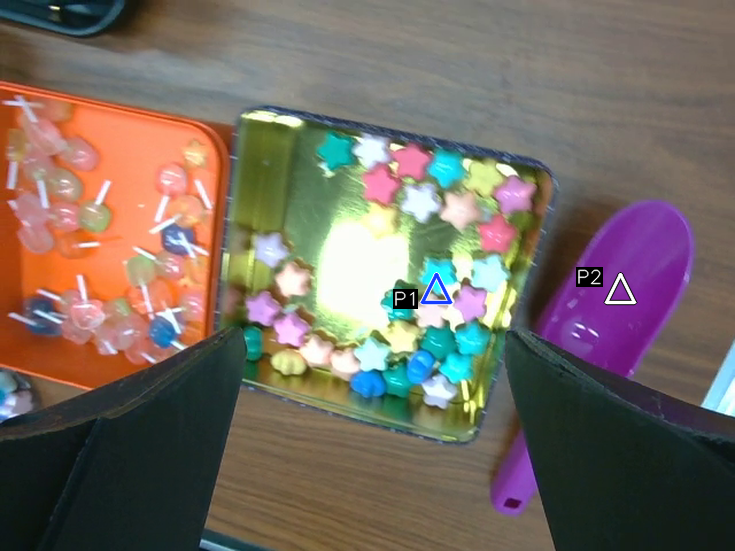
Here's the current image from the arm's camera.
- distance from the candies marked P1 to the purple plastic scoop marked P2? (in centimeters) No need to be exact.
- ~10 cm
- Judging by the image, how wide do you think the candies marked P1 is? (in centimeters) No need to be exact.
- roughly 2 cm
